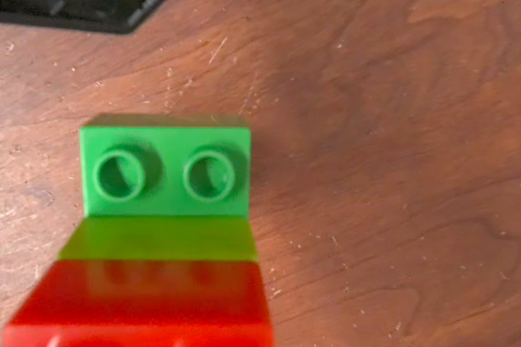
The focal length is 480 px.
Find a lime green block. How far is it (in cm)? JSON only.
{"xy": [162, 166], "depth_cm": 8.4}
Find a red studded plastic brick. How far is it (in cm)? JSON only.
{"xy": [134, 345], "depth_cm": 5.5}
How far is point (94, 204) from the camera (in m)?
0.086
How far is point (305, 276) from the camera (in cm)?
20.1
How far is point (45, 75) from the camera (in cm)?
17.4
